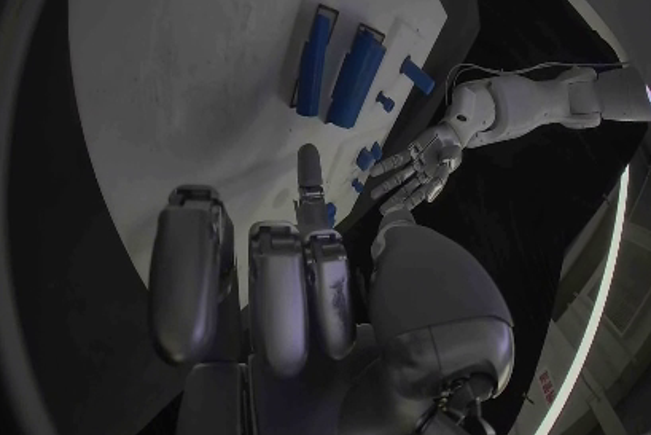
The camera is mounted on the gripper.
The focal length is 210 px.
Input: I'm curious how wide the blue bar near (358, 69) is. (in metres) Leave out the unit.
Output: 0.024
